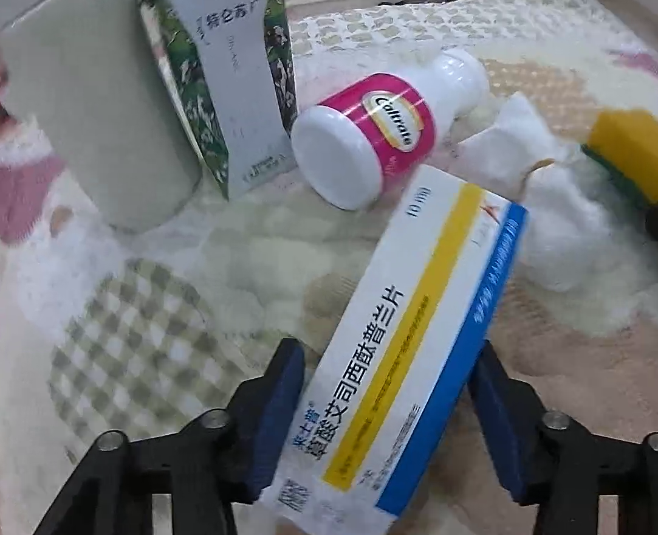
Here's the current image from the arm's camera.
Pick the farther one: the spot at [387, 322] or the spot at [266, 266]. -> spot at [266, 266]
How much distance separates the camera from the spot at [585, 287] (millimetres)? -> 125
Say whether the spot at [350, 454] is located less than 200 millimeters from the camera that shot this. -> Yes.
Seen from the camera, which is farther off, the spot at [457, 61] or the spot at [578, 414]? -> spot at [457, 61]
